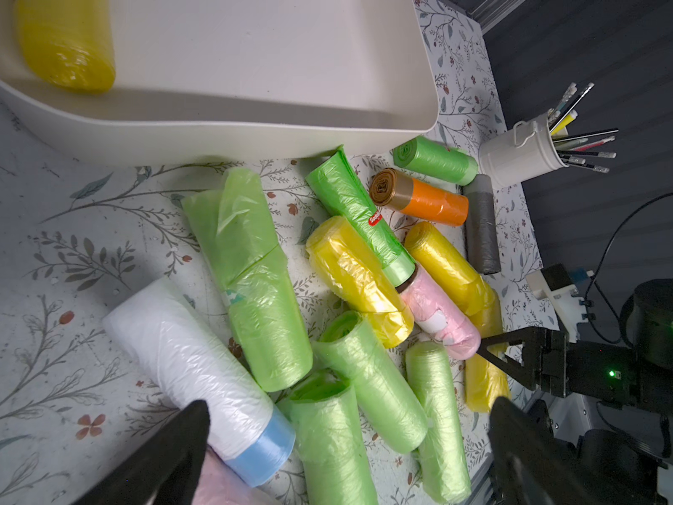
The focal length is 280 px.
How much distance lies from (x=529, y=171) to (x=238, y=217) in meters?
0.489

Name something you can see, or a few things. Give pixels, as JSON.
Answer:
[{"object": "blue band", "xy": [261, 450]}]

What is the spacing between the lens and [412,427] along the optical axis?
266 mm

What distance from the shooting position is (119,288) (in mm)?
201

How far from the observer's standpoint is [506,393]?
35.5 cm

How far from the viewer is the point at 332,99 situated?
12.98 inches

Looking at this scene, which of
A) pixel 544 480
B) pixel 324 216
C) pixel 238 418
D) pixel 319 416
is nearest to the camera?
pixel 544 480

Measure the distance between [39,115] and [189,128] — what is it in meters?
0.064

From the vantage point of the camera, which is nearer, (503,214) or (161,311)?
(161,311)

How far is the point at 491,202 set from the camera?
43.6 cm

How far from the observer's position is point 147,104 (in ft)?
0.731

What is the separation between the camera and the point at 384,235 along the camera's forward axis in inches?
11.47

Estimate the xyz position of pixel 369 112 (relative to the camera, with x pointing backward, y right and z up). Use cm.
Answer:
(-36.2, 4.3, 16.8)

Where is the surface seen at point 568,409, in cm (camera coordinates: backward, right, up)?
(-56.3, 47.9, -30.3)

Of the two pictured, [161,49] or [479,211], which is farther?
[479,211]

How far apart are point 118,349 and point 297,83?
0.909 ft

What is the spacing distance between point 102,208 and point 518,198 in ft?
2.232

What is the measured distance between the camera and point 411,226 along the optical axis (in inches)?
14.97
